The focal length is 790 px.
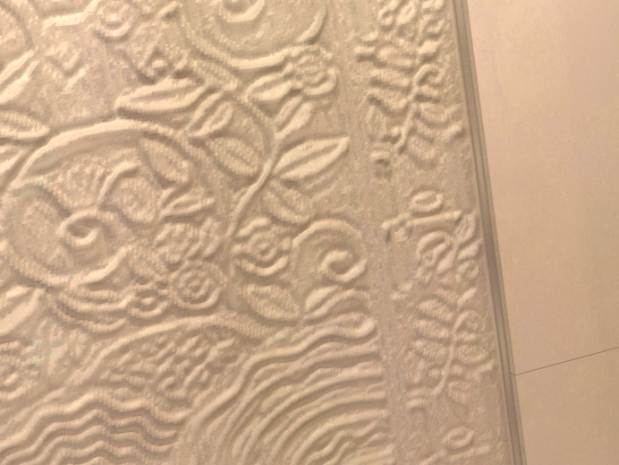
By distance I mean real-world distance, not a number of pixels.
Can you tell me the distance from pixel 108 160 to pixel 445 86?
1.82 ft

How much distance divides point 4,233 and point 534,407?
90 centimetres

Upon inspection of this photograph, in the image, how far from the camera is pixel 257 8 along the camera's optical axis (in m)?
1.22

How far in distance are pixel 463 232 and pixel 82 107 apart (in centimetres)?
64

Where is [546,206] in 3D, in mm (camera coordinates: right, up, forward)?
(408, 45, 1352)

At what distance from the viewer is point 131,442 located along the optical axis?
1.18 m

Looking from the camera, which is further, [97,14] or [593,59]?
[593,59]

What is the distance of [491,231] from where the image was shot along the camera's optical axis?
1338 mm

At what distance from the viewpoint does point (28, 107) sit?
3.70 ft

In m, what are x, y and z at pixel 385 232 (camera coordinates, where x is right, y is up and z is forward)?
(0.12, 0.00, 1.29)

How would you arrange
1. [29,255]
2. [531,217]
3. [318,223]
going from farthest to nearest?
[531,217] → [318,223] → [29,255]

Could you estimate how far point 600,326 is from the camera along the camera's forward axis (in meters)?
1.39

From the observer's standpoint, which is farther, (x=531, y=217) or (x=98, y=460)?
(x=531, y=217)

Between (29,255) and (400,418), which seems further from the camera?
(400,418)

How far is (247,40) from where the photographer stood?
47.9 inches

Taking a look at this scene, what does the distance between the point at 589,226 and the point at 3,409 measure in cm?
99

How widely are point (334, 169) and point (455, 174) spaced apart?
8.5 inches

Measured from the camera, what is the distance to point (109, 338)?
1168mm

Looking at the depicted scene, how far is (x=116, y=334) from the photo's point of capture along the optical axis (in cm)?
117

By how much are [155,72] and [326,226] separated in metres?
0.35

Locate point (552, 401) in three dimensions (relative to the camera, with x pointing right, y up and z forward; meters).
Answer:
(0.43, -0.30, 1.37)

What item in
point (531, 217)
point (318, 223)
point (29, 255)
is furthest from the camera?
point (531, 217)

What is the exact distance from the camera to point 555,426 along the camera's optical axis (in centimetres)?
137
